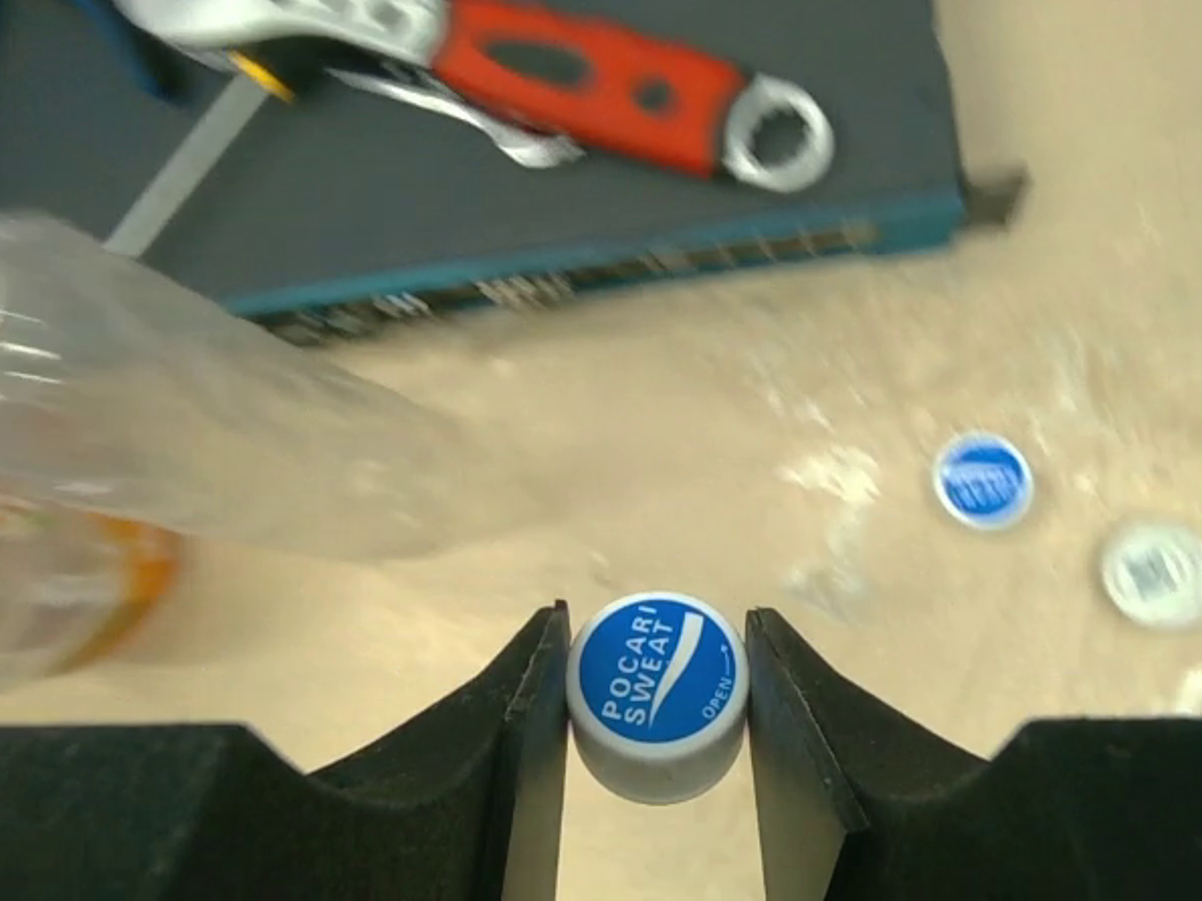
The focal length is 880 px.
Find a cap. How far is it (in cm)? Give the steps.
Pixel: (655, 689)
Opposite edges: (657, 592), (657, 805)
Span in pixels = 805 - 592 = 213 px
True span ≈ 2.8 cm
Distance = focal length × true span / span in pixels = 880 × 2.8 / 213 = 11.6 cm
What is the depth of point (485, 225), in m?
0.292
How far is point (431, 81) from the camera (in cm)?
30.0
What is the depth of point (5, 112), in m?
0.351
